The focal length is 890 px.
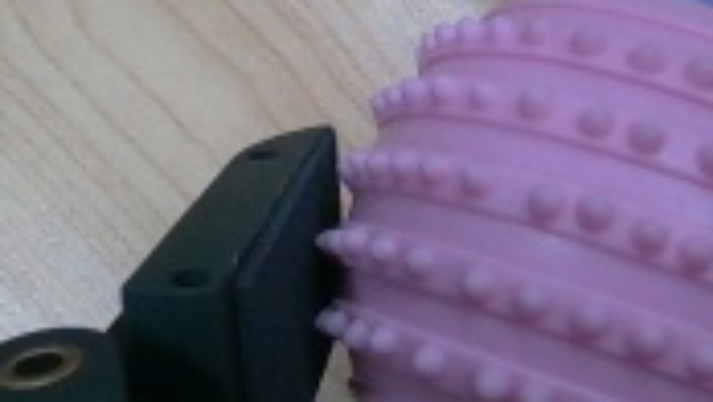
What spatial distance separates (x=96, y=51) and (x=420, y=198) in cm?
8.6

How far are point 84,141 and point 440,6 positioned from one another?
0.06 meters

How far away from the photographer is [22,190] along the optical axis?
0.14 m

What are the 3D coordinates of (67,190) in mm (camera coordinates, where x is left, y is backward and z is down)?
(40, -136, -2)

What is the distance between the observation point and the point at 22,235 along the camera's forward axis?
0.443 ft

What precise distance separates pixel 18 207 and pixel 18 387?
0.07 m

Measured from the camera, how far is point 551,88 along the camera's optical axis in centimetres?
6.8

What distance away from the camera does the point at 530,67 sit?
0.234 ft

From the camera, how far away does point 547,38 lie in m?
0.07

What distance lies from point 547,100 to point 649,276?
15 millimetres

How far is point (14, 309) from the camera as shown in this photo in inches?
5.18

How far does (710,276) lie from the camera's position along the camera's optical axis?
0.202 ft

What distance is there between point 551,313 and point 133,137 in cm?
8.9

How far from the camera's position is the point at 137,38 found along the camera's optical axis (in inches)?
5.61

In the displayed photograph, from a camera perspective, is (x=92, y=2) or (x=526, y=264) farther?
(x=92, y=2)

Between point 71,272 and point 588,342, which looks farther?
point 71,272

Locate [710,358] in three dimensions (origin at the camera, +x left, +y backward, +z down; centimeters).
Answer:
(-2.5, -6.0, 1.1)

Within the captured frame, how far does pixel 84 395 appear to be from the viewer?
0.218 feet

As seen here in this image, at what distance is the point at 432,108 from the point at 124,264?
7.0 centimetres

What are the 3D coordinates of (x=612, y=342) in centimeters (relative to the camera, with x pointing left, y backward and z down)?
(-1.8, -6.2, 1.0)

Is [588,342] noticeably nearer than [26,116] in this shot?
Yes
